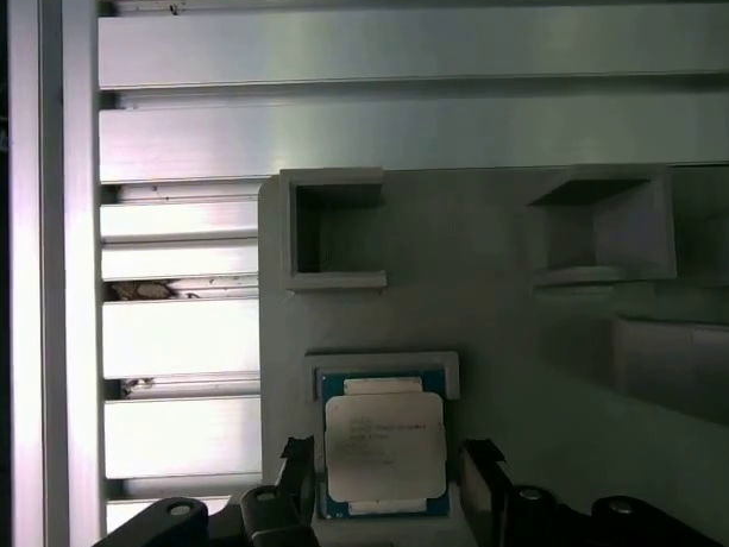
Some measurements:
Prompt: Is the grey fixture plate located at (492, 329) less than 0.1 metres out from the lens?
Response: No

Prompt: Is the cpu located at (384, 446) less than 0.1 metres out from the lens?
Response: No

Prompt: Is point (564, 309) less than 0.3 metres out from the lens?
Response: Yes

